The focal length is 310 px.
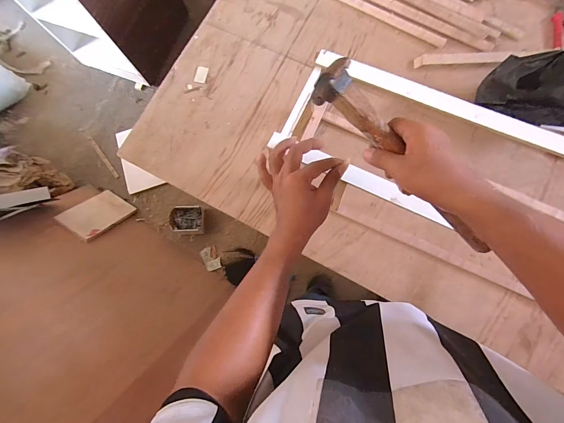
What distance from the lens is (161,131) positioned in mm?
776

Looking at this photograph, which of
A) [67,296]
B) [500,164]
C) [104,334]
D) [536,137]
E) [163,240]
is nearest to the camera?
[536,137]

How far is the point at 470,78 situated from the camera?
2.382ft

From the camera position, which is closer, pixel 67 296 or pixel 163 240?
pixel 67 296

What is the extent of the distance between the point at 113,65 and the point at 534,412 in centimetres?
198.9

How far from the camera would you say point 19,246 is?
4.356 ft

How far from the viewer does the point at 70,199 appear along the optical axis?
1.517 m

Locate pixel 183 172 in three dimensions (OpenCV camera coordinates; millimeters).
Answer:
(-246, -96, 760)

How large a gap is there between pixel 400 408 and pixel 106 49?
1916mm

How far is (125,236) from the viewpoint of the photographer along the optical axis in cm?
148.0

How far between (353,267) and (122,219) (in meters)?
1.289

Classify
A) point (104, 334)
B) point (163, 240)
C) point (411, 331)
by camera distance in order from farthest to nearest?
point (163, 240)
point (104, 334)
point (411, 331)

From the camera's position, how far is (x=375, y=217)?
0.681 m

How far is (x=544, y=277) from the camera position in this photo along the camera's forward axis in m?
0.290

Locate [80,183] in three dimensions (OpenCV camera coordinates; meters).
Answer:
(-1.103, -0.151, 1.674)

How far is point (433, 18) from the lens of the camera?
29.88 inches

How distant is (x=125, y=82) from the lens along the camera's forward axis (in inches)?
66.11

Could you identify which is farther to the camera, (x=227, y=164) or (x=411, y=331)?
(x=227, y=164)

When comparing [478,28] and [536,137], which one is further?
[478,28]

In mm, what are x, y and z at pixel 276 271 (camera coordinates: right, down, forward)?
(-8, 80, 408)

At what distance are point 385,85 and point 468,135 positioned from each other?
1.143ft

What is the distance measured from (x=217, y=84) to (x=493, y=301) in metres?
0.809

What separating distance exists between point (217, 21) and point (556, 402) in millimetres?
966
